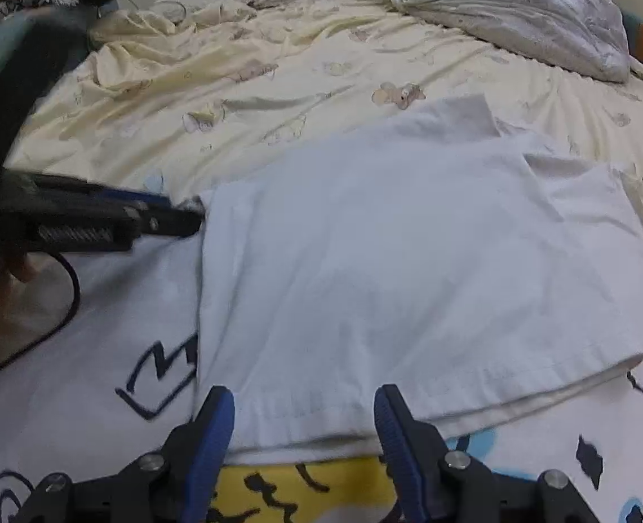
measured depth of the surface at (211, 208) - 209 millimetres
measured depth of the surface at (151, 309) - 162 millimetres
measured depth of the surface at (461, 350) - 144 millimetres
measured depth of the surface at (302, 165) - 240 millimetres
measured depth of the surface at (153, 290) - 170 millimetres
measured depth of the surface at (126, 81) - 349 millimetres
